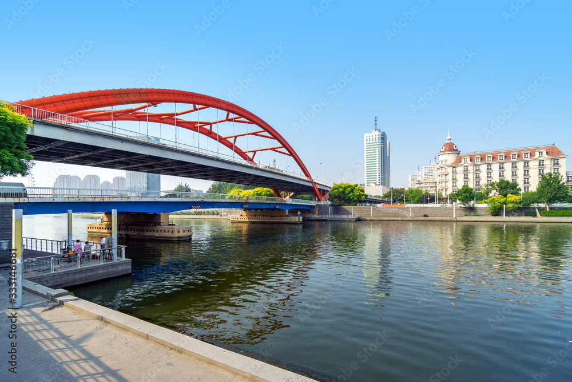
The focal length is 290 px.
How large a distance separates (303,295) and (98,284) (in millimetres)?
12887

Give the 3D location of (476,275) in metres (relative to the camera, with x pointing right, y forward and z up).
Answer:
(12.85, 19.30, -5.70)

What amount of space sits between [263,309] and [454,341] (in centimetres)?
766

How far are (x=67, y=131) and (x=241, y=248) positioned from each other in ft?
67.5

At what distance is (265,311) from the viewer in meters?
13.0

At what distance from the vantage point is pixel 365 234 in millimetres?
46562

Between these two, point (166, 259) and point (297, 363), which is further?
point (166, 259)

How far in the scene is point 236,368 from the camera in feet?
19.9

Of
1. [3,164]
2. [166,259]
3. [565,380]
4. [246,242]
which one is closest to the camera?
[565,380]

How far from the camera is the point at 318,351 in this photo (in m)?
9.29

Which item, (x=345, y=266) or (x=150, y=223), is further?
(x=150, y=223)

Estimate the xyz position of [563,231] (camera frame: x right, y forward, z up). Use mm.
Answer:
(46876, 48438, -6773)

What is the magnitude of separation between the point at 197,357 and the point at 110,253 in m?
19.6

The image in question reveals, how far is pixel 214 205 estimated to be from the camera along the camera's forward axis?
151ft

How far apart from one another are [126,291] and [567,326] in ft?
69.1

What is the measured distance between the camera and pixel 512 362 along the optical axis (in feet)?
28.5

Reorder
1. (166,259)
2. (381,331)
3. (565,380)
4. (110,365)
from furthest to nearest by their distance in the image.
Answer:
(166,259), (381,331), (565,380), (110,365)

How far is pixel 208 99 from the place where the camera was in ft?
163

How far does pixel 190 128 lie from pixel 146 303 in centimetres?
4764

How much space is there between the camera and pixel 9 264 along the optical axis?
16641 mm

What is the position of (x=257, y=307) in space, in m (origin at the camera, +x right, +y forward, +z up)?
(-1.34, 13.58, -5.51)

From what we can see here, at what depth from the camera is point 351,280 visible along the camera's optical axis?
18.4m

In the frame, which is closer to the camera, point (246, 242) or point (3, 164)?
point (3, 164)
